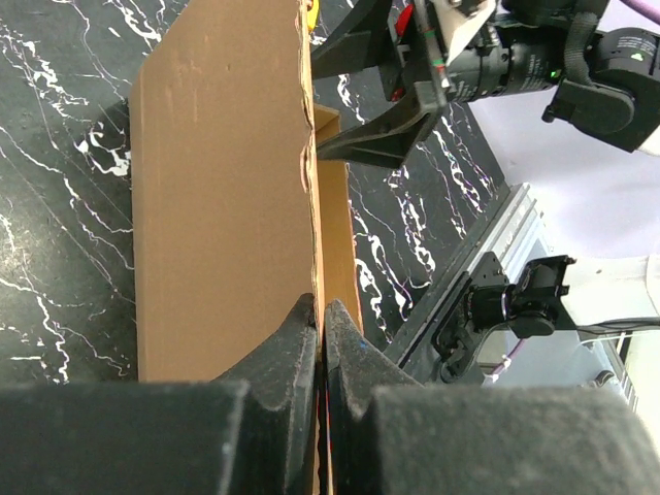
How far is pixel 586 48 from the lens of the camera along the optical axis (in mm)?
324

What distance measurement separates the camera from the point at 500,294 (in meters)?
0.583

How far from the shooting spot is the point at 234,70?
20.1 cm

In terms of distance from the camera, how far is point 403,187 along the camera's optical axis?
0.584 meters

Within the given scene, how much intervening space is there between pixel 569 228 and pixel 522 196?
0.358 feet

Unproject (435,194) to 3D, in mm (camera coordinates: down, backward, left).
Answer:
(-74, -626, -148)

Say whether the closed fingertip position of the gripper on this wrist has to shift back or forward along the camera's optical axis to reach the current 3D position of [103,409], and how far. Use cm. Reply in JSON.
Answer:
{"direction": "back", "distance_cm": 11.7}

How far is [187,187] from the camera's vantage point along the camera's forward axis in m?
0.244

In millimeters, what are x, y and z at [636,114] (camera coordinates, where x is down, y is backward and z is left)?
(-95, -319, -221)

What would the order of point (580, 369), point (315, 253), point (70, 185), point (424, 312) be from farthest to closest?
point (580, 369) > point (424, 312) > point (70, 185) > point (315, 253)

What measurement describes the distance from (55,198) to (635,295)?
1.783 feet

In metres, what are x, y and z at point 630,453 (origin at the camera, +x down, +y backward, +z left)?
(0.014, -0.030, -0.021)

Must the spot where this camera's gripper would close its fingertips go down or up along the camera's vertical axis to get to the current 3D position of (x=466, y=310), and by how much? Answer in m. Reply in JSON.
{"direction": "down", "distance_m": 0.068}

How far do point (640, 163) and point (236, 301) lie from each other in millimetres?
716

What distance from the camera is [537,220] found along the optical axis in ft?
2.637

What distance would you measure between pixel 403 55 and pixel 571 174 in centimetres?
51.8

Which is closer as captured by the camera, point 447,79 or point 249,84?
point 249,84

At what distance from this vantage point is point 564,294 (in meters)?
0.500

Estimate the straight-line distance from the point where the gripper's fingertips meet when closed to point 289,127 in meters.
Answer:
0.064

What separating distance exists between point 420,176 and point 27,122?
0.450m

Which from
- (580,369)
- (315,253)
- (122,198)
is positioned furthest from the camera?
(580,369)

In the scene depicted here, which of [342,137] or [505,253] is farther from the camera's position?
[505,253]

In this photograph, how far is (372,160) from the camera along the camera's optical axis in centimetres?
38.3

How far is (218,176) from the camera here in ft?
0.688

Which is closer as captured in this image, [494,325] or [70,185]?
[70,185]

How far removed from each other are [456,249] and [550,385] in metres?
0.319

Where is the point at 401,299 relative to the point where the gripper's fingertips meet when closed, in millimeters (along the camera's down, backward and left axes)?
(45, -399, -91)
